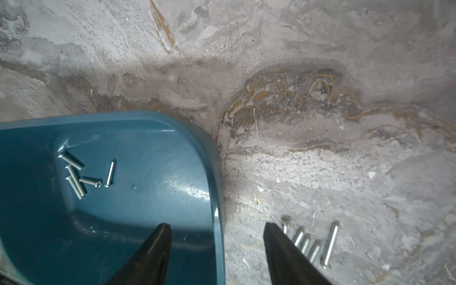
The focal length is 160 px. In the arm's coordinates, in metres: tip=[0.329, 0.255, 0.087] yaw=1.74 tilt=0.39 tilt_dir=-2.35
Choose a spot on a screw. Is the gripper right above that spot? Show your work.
Screw: pixel (325, 264)
Going straight down, the gripper lands at: (237, 180)
Offset right in the image ≈ 0.092 m
Offset up in the image ≈ -0.074 m
Image right, in the arm's axes = (cos(yaw), sin(yaw)) = (cos(1.74), sin(1.74)) = (-0.168, 0.986)
Image up, in the arm's axes = (-sin(yaw), cos(yaw)) = (-0.986, -0.168)
Move = offset right × image right + offset up × image up = 0.092 × (-0.168, 0.986) + (-0.074) × (-0.986, -0.168) = (0.058, 0.103) m
Goal = tip + move = (0.329, 0.255) + (0.058, 0.103) = (0.387, 0.358) m
Distance to move = √(0.058² + 0.103²) = 0.118 m
Lined up (within 0.02 m)? 0.118 ≥ 0.02, so no
